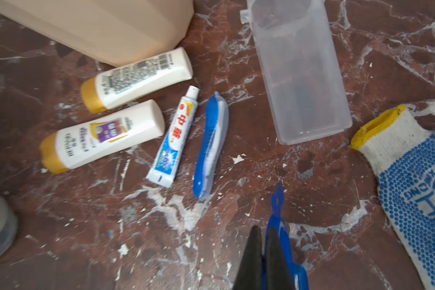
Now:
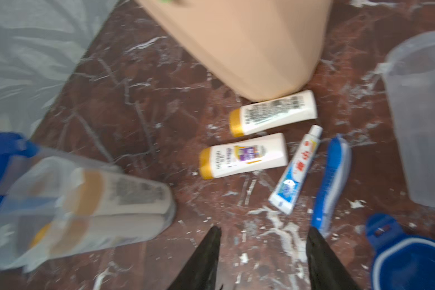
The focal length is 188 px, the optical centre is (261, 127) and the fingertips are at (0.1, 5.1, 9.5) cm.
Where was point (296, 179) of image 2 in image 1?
[174, 148]
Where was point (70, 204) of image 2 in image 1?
out of view
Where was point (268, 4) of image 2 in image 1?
out of view
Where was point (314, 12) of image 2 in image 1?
out of view
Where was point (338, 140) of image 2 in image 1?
[215, 98]
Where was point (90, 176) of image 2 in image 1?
out of view
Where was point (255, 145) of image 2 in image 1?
[118, 119]
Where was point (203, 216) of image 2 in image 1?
[64, 219]
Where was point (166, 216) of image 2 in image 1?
[3, 237]
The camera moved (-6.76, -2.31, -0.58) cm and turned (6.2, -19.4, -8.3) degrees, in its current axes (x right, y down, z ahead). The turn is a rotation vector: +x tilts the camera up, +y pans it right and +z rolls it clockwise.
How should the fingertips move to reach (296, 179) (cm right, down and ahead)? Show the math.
Match in image 1: (174, 148)
Lens distortion: small
Corrected for the turn = (174, 148) rotated by (-6.2, 19.4, 8.3) degrees = (239, 159)
Disparity in x = 239 − 296 = -57 px
Pixels from centre = 239 − 261 = -22 px
Depth = (focal length × move right − pixels from centre × move ahead) / disparity = (188 × (-6.76) − (-22) × (-0.58)) / (-57) = (-1270.88 − 12.76) / (-57) = -1283.64 / (-57) = 22.5 cm
Right of the camera ≈ 4.2 cm
Down from the camera ≈ 5.9 cm
From the fingertips = (right, down, depth) − fingertips = (4.2, 5.9, 22.5) − (0.1, 5.1, 9.5) = (4.1, 0.8, 13.0) cm
If I closed now, would that point be between the fingertips? no
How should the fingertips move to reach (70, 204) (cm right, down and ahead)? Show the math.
Match in image 1: out of view, so can't triangulate
Estimated depth ≈ 15.6 cm
Right of the camera ≈ -15.8 cm
Down from the camera ≈ 6.0 cm
From the fingertips = (right, down, depth) − fingertips = (-15.8, 6.0, 15.6) − (0.1, 5.1, 9.5) = (-15.9, 0.9, 6.1) cm
If I closed now, would that point be between the fingertips? no
